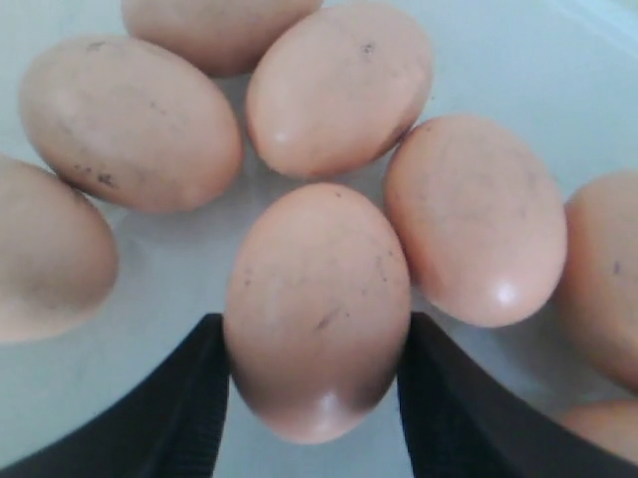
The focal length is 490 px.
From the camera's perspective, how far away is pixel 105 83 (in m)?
0.115

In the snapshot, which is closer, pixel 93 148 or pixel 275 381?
pixel 275 381

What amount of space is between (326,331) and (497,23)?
0.147m

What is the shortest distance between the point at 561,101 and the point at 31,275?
6.80 inches

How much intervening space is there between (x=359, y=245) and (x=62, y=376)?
99 millimetres

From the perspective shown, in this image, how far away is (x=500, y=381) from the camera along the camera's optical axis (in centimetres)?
14.7

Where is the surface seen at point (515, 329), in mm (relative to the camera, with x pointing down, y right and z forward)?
(34, 61, 152)

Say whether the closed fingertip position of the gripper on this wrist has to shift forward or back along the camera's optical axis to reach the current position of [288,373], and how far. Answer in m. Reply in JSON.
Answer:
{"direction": "back", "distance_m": 0.028}

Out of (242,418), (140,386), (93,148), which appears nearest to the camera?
(140,386)

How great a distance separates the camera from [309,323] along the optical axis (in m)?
0.093

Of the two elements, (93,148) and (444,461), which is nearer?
(444,461)

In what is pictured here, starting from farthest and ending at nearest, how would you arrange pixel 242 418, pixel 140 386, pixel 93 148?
pixel 242 418 → pixel 93 148 → pixel 140 386

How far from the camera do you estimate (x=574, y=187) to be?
167 millimetres

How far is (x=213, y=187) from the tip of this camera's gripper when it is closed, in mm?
48

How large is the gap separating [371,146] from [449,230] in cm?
2.9

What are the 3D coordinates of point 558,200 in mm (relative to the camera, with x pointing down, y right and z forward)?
(-4, 57, 117)

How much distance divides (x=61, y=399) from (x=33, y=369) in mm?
12

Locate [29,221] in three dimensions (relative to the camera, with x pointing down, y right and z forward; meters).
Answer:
(0.001, -0.063, 0.108)

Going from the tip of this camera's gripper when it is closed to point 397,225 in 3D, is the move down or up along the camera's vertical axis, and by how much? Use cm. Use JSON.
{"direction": "up", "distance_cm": 3.0}

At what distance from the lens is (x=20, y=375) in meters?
0.141

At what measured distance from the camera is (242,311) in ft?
0.321

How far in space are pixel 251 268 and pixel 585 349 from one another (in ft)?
0.276

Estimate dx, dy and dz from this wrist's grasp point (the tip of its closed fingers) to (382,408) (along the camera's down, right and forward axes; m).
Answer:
(0.023, 0.019, 0.023)

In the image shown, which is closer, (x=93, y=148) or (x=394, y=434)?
(x=93, y=148)

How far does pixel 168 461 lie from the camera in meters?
0.070

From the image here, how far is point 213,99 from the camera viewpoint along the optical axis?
124 millimetres

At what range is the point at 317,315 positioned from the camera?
9.3cm
